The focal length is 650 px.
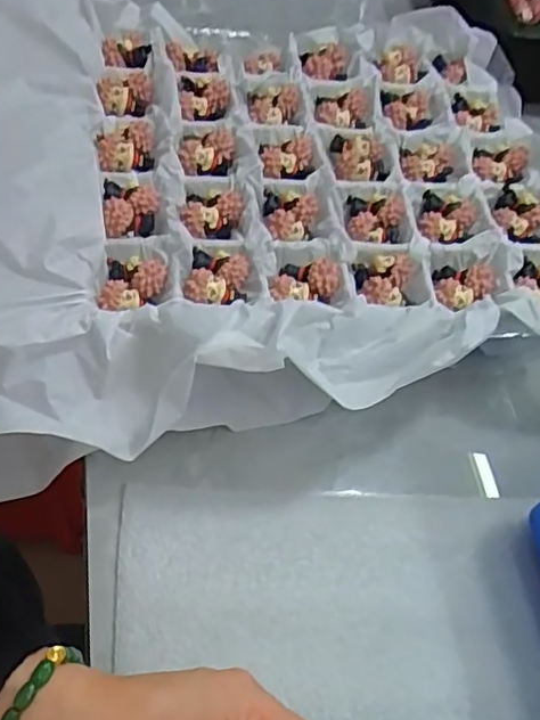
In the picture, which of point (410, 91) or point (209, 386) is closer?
point (209, 386)

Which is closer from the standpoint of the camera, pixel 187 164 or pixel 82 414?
pixel 82 414

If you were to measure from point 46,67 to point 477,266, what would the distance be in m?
0.272

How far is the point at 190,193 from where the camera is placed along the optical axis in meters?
0.380

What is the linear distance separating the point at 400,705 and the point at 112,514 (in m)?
0.167

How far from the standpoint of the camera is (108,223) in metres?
0.345

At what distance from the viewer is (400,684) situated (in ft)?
0.969

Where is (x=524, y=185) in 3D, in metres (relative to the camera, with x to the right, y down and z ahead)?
(0.150, -0.101, 0.436)

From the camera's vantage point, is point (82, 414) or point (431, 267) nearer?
point (82, 414)

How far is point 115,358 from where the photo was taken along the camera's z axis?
1.047 feet

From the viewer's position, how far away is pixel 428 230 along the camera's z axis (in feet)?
1.312

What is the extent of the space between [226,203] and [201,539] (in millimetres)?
185

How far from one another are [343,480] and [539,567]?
0.358ft

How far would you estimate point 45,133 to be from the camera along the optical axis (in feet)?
1.183

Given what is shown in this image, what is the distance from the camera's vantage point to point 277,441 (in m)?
0.362

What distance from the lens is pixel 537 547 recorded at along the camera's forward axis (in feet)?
1.144

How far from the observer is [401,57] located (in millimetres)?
493

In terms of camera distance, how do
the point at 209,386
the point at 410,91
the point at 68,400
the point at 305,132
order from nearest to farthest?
the point at 68,400 < the point at 209,386 < the point at 305,132 < the point at 410,91

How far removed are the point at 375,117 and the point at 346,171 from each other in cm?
5.6

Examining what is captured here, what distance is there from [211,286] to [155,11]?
22.6cm

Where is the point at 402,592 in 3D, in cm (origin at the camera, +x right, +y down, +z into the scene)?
(6.6, 11.9, 32.2)

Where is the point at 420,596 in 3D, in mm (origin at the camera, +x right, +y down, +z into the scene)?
(75, 120, 323)

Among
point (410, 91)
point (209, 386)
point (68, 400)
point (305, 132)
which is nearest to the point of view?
point (68, 400)
